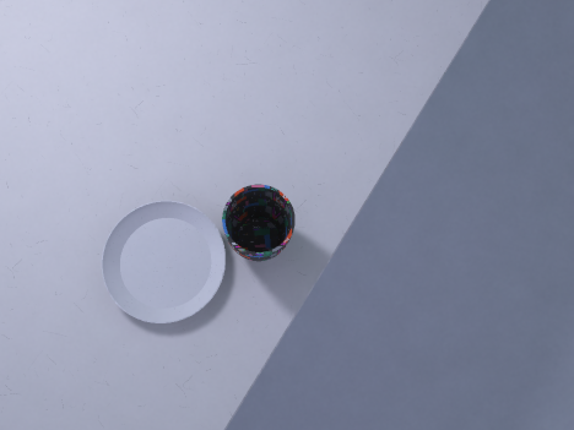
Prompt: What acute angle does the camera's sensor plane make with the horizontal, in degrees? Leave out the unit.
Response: 14

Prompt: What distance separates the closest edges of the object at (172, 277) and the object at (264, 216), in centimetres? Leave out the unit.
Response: 1.1

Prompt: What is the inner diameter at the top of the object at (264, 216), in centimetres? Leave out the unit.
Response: 7.5

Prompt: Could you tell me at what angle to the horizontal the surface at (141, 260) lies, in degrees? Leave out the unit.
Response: 0

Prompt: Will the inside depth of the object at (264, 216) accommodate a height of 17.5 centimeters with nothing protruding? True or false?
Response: False.

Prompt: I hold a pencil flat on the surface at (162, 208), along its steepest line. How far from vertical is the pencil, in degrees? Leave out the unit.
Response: 47

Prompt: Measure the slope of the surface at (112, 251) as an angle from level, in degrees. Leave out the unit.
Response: 42

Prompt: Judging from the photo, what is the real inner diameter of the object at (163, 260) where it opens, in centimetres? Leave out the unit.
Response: 15.1

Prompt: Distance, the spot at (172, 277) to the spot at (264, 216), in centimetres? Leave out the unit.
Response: 14.0

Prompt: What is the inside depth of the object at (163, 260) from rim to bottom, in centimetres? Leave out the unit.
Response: 1.6

